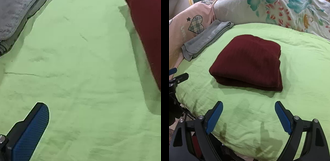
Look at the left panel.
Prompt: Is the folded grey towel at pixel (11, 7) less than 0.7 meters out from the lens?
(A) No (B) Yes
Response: B

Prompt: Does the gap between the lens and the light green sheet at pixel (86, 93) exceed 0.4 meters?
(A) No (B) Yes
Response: A

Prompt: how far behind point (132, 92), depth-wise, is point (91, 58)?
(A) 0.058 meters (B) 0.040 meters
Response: A

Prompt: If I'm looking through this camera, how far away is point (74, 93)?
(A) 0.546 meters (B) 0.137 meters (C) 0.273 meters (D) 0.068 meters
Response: C

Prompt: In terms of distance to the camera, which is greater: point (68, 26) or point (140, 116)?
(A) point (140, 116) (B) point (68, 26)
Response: B

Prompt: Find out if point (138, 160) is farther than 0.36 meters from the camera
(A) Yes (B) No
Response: B

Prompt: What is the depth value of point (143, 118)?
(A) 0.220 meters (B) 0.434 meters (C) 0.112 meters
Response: A

